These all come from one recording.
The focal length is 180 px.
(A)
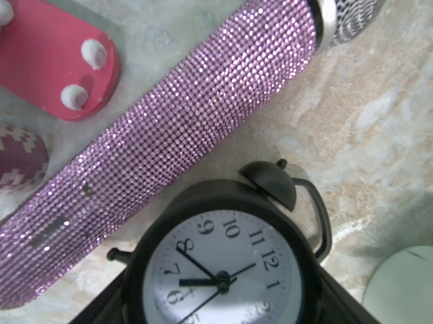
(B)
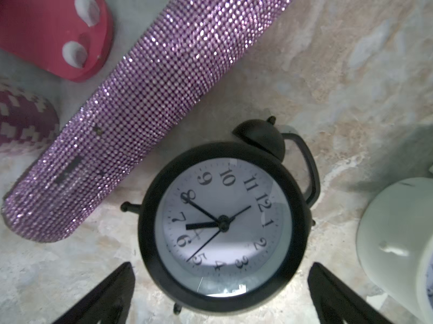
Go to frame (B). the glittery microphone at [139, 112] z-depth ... 95 millimetres
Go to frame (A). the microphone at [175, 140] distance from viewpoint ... 89 millimetres
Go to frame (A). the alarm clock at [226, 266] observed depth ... 77 millimetres
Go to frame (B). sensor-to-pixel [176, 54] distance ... 93 millimetres
